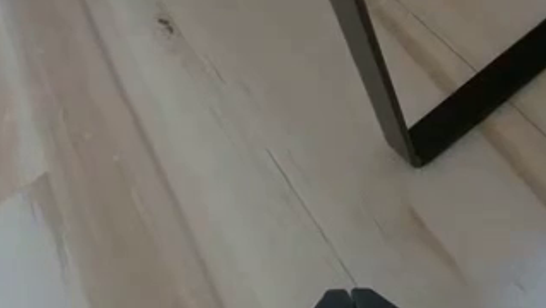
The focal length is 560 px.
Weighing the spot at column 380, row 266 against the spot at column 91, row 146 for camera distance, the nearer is the spot at column 380, row 266.
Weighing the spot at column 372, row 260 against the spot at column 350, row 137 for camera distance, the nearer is the spot at column 372, row 260.
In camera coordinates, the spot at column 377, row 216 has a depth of 13 cm.
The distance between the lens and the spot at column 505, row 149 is 13 cm.
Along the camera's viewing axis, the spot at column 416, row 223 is 13 cm out.
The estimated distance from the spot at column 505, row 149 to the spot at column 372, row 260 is 4 cm.
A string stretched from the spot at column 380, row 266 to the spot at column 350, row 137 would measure 4 cm.
